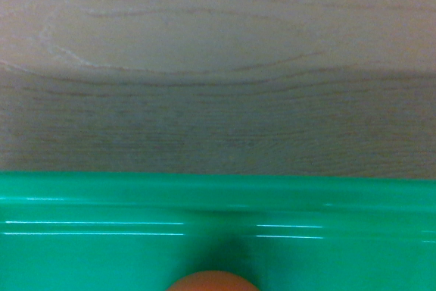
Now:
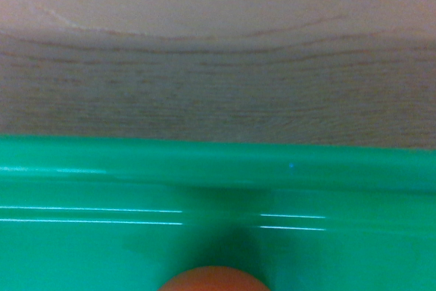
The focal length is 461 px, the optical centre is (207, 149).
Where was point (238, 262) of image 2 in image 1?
[233, 267]
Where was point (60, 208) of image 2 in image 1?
[78, 222]
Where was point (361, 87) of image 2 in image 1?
[337, 113]
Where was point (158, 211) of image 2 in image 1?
[163, 224]
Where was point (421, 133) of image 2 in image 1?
[390, 152]
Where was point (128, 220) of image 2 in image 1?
[137, 232]
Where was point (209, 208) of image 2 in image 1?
[207, 221]
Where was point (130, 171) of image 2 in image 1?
[143, 199]
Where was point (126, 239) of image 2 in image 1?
[136, 248]
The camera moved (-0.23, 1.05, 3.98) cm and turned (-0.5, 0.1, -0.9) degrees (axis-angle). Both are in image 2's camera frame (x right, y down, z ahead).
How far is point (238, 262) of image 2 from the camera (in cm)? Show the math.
Same point in image 1: (233, 267)
Lens distortion: small
Corrected for the turn = (233, 267) rotated by (0.5, -0.1, 0.9) degrees = (230, 263)
Shift in x = 230 - 238 = -8 px, too small to triangulate
Estimated depth ~ 25.4 cm
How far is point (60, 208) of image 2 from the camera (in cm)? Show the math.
Same point in image 1: (78, 222)
Lens distortion: small
Corrected for the turn = (78, 222) rotated by (0.5, -0.1, 0.9) degrees = (76, 216)
Shift in x = 76 - 60 = 16 px
Pixels from centre = 76 - 207 = -131 px
Depth = (focal length * move right - pixels from centre * move ahead) / shift = (461 * (-0.23) - (-131) * 3.98) / 16 = (-106.03 - (-521.38)) / 16 = 415.35 / 16 = 26.0 cm
